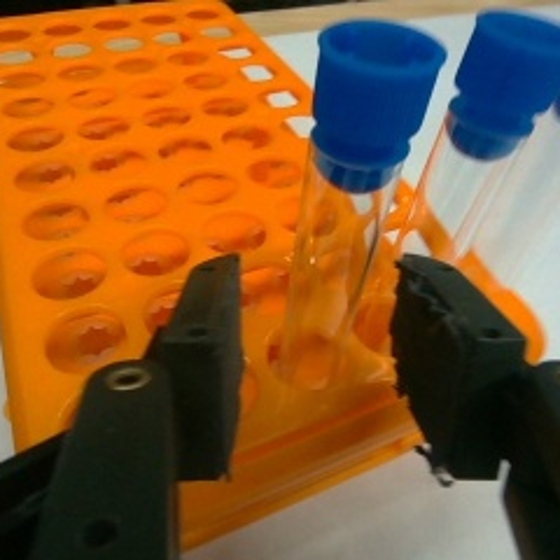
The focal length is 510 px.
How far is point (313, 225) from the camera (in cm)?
8.3
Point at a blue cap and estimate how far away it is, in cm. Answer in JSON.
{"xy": [397, 75], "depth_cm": 6.0}
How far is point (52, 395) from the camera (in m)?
0.107
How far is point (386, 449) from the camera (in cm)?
13.2
